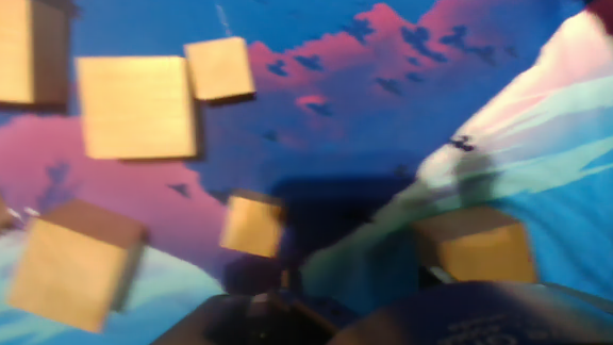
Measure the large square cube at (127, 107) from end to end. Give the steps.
Physical size ≈ 5.4 cm
Endpoints: (82, 109), (194, 106)
Apparent size = √((194 - 82)² + (109 - 106)²) = 112 px
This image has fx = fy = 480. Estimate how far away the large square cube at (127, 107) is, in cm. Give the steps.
Distance from the camera = focal length · physical size / apparent size = 480 · 5.4 / 112 = 23.1 cm
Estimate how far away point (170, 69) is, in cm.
23.6
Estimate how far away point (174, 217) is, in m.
0.293
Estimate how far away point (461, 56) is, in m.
0.292
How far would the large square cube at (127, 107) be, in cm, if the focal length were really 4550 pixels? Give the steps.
Distance from the camera = focal length · physical size / apparent size = 4550 · 5.4 / 112 = 219.4 cm
